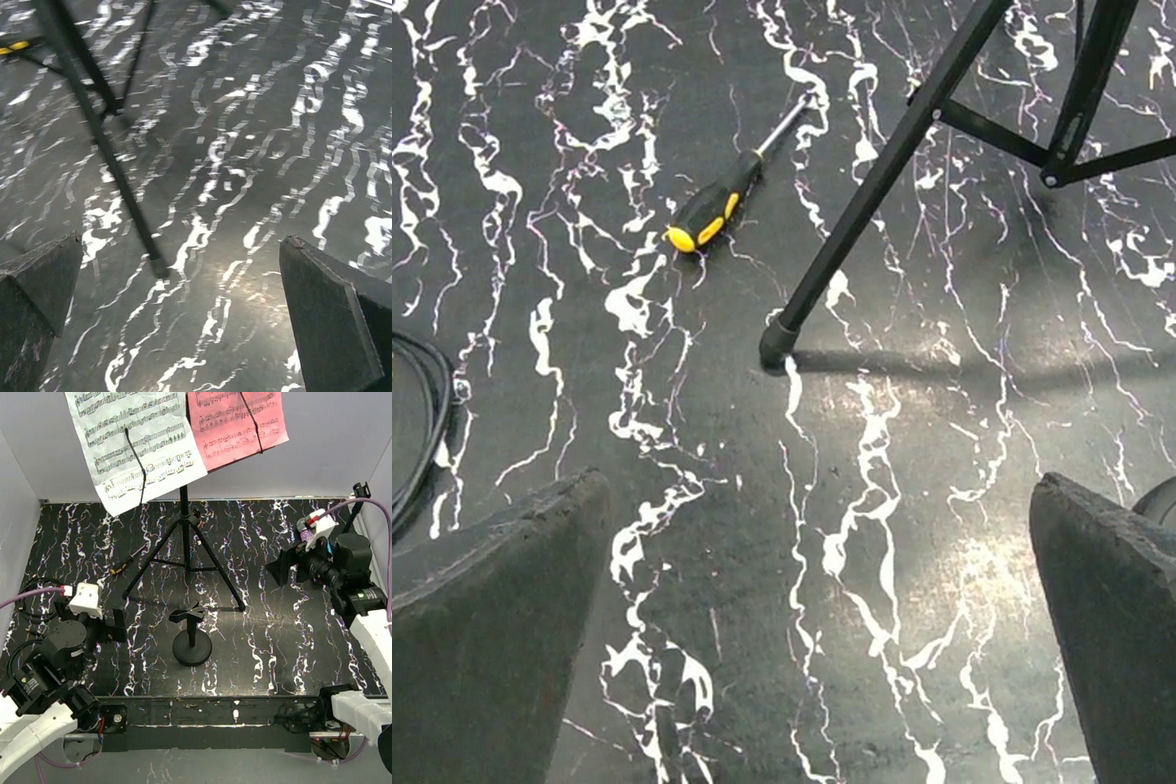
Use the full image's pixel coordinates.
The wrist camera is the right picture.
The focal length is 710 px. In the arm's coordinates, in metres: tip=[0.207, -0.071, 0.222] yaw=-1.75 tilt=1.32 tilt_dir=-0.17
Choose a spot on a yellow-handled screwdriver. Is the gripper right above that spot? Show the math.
Yellow-handled screwdriver: pixel (723, 197)
Spot straight below the gripper: (834, 625)
Error right in the picture ~ -0.069 m
Error up in the picture ~ 0.250 m
Picture right, in the arm's axes = (cos(yaw), sin(yaw)) = (cos(-1.75), sin(-1.75)) = (-0.178, -0.984)
Picture up, in the arm's axes = (-sin(yaw), cos(yaw)) = (0.984, -0.178)
Move = error right * picture right + error up * picture up = -0.069 * (-0.178, -0.984) + 0.250 * (0.984, -0.178) = (0.258, 0.023) m
Target = tip + move = (0.207, -0.071) + (0.258, 0.023) = (0.465, -0.048) m
Length of the move = sqrt(0.258**2 + 0.023**2) = 0.259 m
Lined up (within 0.02 m)? 0.259 >= 0.02, so no
